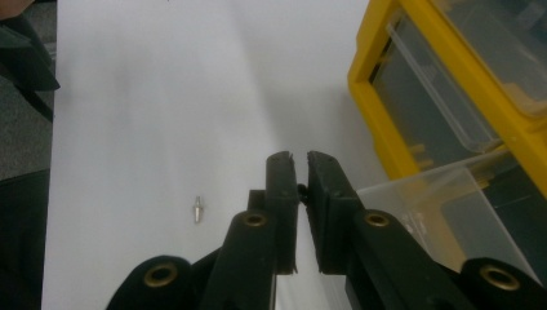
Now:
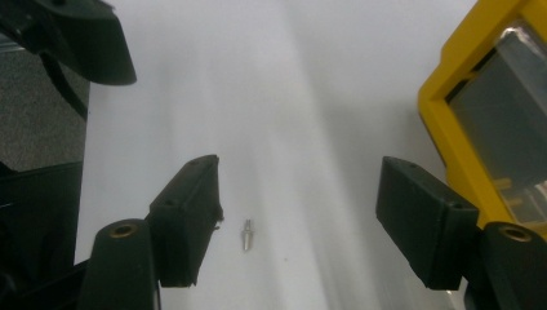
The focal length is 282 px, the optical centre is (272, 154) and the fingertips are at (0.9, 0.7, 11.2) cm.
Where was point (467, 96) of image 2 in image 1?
[383, 77]
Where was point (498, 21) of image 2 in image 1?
[385, 10]
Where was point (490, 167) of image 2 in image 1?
[407, 136]
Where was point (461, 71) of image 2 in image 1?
[372, 56]
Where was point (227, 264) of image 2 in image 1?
[180, 235]
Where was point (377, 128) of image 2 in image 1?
[315, 112]
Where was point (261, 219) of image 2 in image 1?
[210, 195]
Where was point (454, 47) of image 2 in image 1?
[363, 35]
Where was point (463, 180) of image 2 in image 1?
[386, 149]
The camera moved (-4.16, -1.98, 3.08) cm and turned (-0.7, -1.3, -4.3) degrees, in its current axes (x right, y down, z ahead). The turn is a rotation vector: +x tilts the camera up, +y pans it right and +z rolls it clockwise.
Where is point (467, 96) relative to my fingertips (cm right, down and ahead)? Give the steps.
In image 1: (383, 77)
Lens distortion: small
Corrected for the turn = (383, 77) rotated by (0.7, 1.3, 4.3) degrees = (397, 81)
Shift in x = 397 - 467 = -70 px
Pixels from centre = 397 - 272 = 125 px
Depth = (focal length * move right - pixels from centre * move ahead) / shift = (282 * (-4.16) - 125 * 3.08) / (-70) = (-1173.12 - 385) / (-70) = -1558.12 / (-70) = 22.3 cm
Right of the camera ≈ 15.6 cm
Down from the camera ≈ -4.7 cm
Offset = (right, down, depth) - fingertips = (15.6, -4.7, 22.3) - (0.9, 0.7, 11.2) = (14.7, -5.4, 11.1) cm
Would the fingertips close on that exact spot? no
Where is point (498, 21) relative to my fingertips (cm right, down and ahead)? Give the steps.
In image 1: (385, 10)
Lens distortion: small
Corrected for the turn = (385, 10) rotated by (0.7, 1.3, 4.3) degrees = (404, 13)
Shift in x = 404 - 498 = -94 px
Pixels from centre = 404 - 272 = 132 px
Depth = (focal length * move right - pixels from centre * move ahead) / shift = (282 * (-4.16) - 132 * 3.08) / (-94) = (-1173.12 - 406.56) / (-94) = -1579.68 / (-94) = 16.8 cm
Right of the camera ≈ 13.6 cm
Down from the camera ≈ -8.1 cm
Offset = (right, down, depth) - fingertips = (13.6, -8.1, 16.8) - (0.9, 0.7, 11.2) = (12.7, -8.8, 5.6) cm
Would the fingertips close on that exact spot? no
